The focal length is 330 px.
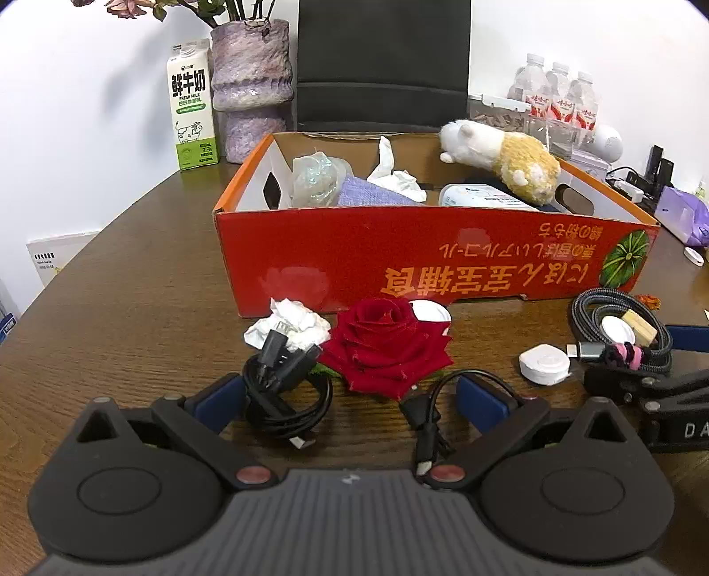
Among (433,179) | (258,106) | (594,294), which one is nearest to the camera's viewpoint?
(594,294)

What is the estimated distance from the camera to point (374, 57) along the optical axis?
1.278 ft

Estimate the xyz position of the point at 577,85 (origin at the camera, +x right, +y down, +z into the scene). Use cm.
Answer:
(44.3, -41.4, 43.6)

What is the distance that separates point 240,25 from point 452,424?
0.53 metres

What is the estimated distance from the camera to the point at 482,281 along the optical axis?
195mm

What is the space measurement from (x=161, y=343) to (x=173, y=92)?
468mm

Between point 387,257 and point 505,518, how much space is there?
0.481 ft

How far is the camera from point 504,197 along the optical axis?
252 millimetres

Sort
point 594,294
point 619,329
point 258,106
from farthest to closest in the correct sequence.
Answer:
point 258,106
point 594,294
point 619,329

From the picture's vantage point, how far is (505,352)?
0.580ft

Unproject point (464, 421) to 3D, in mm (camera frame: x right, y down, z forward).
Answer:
(54, 59, 144)

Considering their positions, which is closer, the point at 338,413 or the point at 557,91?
the point at 338,413

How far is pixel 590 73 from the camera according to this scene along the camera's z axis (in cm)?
42.6

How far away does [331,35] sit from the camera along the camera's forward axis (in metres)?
0.37

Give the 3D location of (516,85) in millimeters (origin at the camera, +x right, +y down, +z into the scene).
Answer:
(302, -388, 462)

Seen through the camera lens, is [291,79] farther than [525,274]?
Yes

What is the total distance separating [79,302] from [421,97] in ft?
1.63

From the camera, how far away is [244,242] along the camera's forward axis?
0.533 feet

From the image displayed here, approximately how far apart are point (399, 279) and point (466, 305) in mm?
55

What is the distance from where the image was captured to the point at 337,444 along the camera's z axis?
13.7 centimetres

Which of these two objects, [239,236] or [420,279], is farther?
[420,279]

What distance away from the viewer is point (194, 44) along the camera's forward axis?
39.2 cm

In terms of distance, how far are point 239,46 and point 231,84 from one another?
6.3 cm
